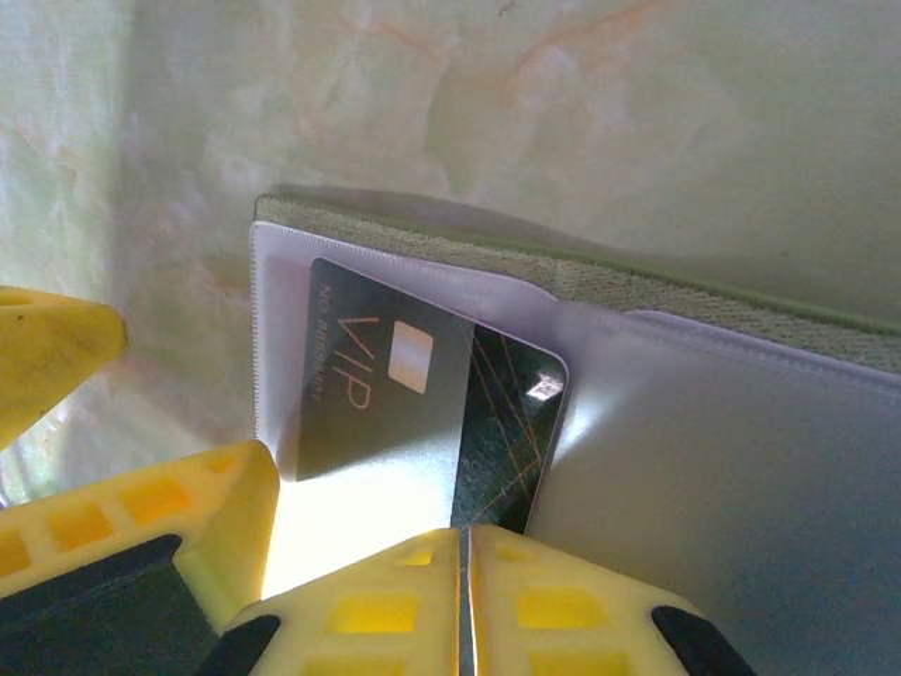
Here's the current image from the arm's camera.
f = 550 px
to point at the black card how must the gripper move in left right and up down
0.011 m left, then 0.022 m up
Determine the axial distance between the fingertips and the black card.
0.021 m
